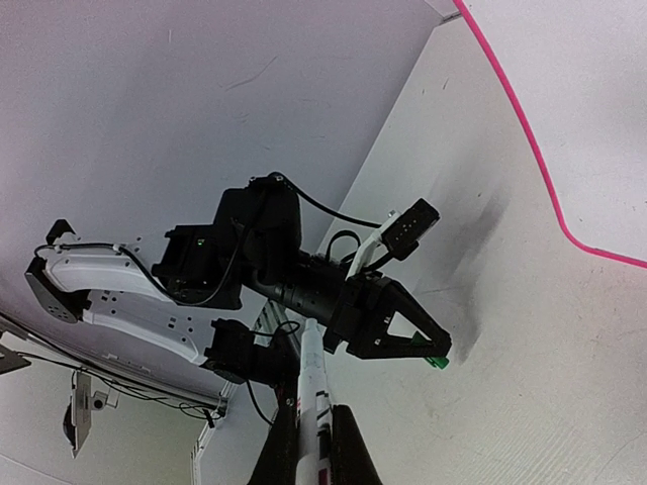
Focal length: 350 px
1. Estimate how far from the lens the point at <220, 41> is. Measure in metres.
Its depth is about 0.563 m.
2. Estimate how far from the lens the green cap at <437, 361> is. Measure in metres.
Its depth is about 0.285 m.
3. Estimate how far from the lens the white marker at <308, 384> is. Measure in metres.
Its depth is about 0.105 m.
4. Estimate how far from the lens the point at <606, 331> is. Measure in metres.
Its depth is about 0.187 m.
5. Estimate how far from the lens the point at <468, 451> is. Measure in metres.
Its depth is about 0.245 m.
